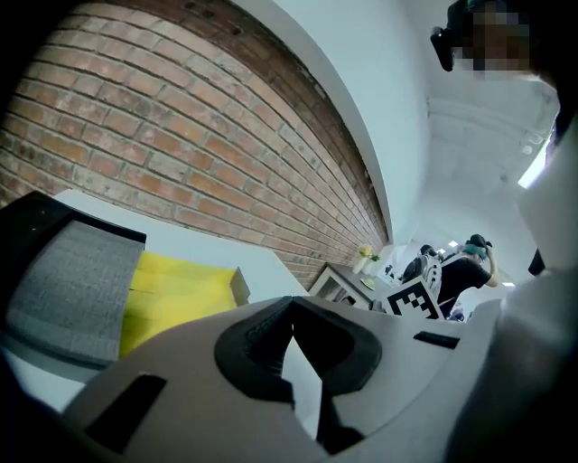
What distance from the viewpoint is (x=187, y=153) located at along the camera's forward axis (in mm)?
291

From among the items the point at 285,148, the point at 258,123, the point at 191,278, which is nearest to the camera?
the point at 191,278

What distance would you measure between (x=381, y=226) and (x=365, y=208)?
77.7 centimetres

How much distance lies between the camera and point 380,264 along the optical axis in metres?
2.242

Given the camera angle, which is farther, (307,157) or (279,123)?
(307,157)

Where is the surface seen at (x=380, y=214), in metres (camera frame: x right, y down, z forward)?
(1.009, -0.178, 1.352)

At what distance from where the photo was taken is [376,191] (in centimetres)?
90.6

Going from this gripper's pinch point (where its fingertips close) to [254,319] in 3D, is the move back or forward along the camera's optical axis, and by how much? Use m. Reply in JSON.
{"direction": "back", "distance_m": 0.041}

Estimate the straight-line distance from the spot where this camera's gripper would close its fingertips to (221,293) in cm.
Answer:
22.1

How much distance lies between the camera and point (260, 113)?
34.3 centimetres

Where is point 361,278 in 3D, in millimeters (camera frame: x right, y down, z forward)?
(697, 462, 1200)

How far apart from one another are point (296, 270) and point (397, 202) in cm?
117.1

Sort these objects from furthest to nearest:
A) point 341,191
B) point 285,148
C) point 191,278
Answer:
1. point 341,191
2. point 285,148
3. point 191,278

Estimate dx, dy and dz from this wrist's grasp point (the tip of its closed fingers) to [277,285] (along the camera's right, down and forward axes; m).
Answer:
(-0.046, 0.117, 0.297)

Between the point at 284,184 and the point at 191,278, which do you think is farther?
the point at 284,184

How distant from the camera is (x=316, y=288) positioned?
108.2 cm

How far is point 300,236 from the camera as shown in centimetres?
72.3

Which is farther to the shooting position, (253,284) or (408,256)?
(408,256)

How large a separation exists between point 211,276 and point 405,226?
282.8cm

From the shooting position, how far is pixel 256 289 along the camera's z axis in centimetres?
33.6

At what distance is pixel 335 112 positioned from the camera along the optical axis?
471 mm

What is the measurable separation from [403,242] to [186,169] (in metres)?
3.429

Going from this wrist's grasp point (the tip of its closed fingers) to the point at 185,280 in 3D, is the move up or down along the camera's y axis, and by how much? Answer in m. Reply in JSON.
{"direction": "down", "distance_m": 0.043}

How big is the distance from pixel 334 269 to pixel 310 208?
588 millimetres

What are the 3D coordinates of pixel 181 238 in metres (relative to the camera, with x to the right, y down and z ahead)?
(-0.310, 0.022, 0.328)

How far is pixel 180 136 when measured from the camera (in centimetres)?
25.8

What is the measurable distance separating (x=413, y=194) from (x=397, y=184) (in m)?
1.018
